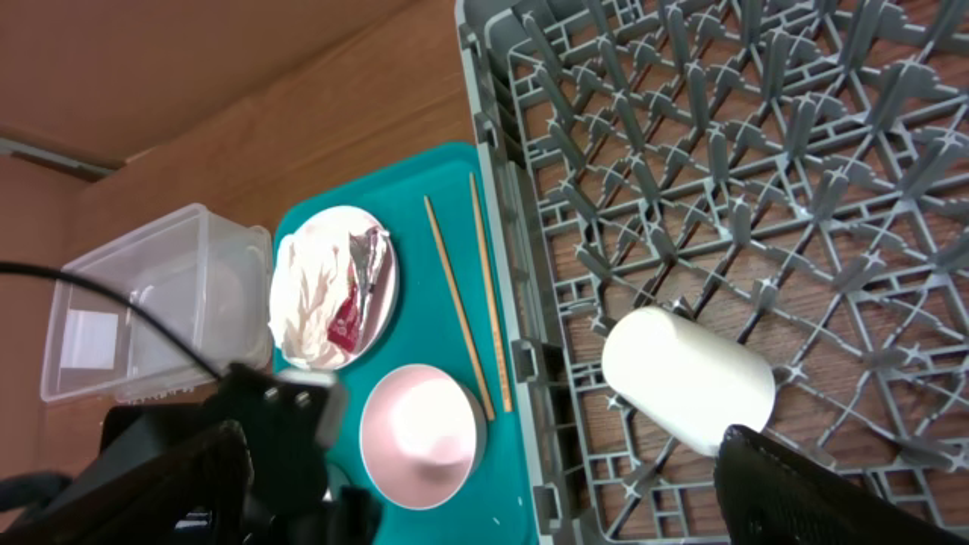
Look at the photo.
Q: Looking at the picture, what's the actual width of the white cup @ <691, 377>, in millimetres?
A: Somewhere near 62 millimetres.
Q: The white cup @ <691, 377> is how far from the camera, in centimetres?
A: The camera is 27.9 centimetres from the white cup @ <691, 377>.
